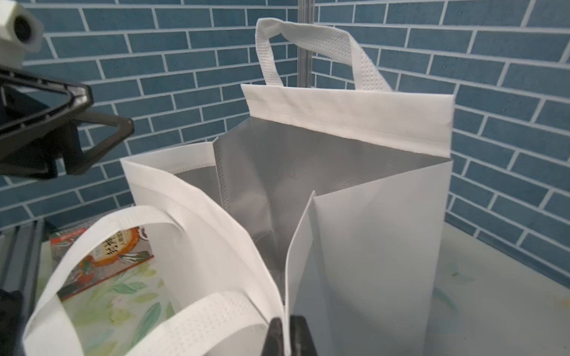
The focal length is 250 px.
Prompt: Please tell me whether point <22, 292> or point <53, 223> is farther from the camera.
Response: point <53, 223>

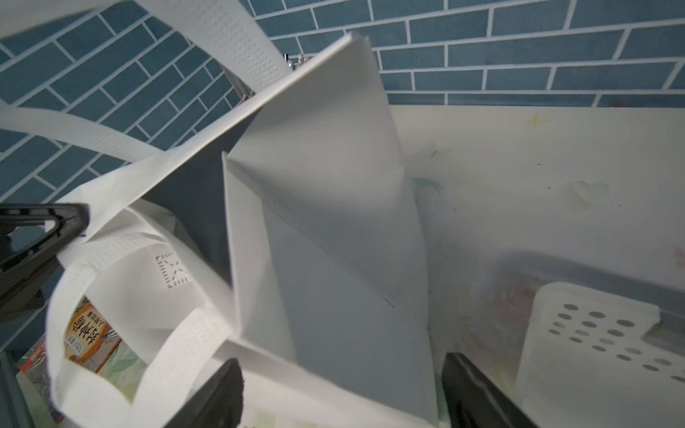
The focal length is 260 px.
Prompt: Please tell me whether point <89, 42> or point <533, 273> is farther from the camera.
Response: point <89, 42>

